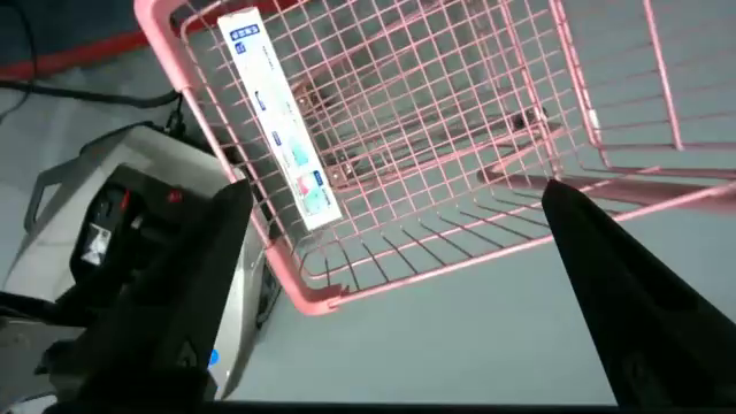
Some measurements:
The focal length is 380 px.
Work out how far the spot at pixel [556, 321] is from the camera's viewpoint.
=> Roughly 4.0 ft.
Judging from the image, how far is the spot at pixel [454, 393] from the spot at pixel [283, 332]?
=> Roughly 2.0 ft.
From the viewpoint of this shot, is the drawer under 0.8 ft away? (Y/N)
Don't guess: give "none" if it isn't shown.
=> none
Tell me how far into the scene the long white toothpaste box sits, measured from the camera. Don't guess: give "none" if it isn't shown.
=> Roughly 1.3 ft.
